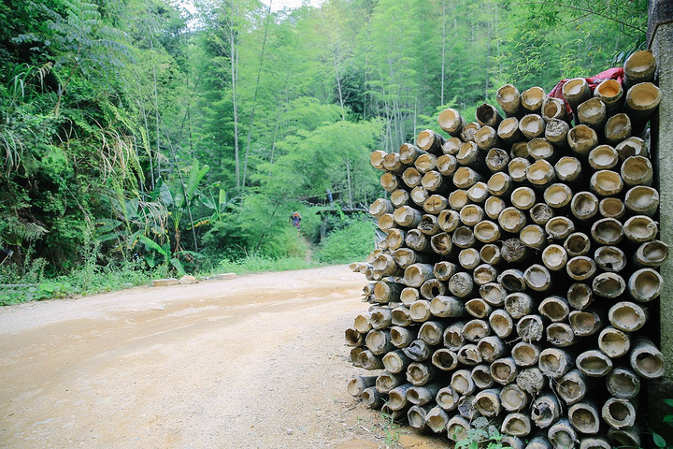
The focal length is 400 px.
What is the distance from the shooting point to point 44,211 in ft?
24.8

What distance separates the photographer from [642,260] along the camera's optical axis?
2098 mm

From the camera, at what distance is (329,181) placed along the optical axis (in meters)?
12.7

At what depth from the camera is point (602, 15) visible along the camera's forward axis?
411 cm

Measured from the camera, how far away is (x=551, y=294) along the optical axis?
2426 mm

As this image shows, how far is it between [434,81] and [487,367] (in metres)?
14.3

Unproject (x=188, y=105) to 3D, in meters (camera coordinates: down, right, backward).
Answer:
(-3.68, -4.57, -12.34)

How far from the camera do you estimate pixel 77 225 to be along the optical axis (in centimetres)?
782

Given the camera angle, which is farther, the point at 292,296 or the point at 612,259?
the point at 292,296

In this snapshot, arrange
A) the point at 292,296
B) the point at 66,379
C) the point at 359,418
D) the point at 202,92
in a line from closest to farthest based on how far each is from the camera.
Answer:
the point at 359,418 → the point at 66,379 → the point at 292,296 → the point at 202,92

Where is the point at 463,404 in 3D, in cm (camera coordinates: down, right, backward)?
(115, 81, -255)

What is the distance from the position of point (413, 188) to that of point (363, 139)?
30.8ft

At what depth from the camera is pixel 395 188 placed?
324 cm

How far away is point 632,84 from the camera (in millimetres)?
2365

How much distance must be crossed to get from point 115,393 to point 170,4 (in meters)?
14.9

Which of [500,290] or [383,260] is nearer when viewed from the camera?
[500,290]

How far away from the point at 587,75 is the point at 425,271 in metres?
5.34

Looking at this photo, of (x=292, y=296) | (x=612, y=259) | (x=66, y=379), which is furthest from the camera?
(x=292, y=296)

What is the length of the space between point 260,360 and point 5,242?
578 centimetres

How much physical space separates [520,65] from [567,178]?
16.2 ft

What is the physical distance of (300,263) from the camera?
1143cm

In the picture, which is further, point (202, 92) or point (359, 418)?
point (202, 92)

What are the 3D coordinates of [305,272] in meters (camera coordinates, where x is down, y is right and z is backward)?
(1.25, -0.81, -10.40)
